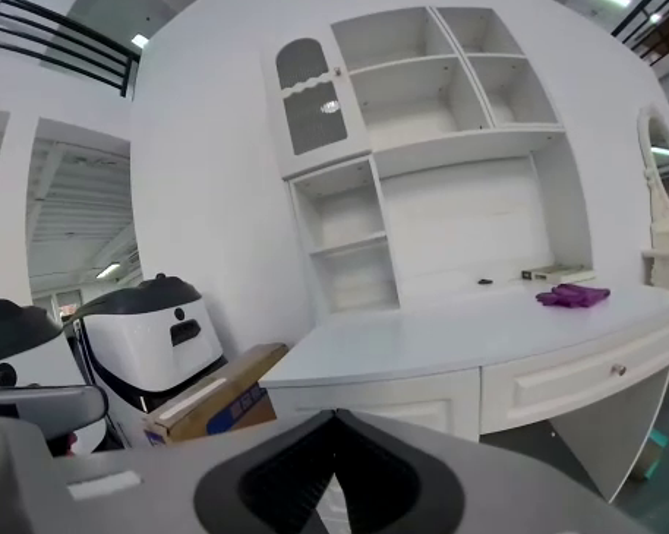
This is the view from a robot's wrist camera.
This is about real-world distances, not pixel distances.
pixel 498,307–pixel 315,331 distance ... 516 mm.
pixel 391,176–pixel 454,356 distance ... 763 mm.
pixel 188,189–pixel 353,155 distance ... 986 mm.
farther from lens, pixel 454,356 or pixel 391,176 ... Pixel 391,176.
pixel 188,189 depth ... 1112 mm.
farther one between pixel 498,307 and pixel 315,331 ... Pixel 315,331.
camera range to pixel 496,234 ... 767 mm.
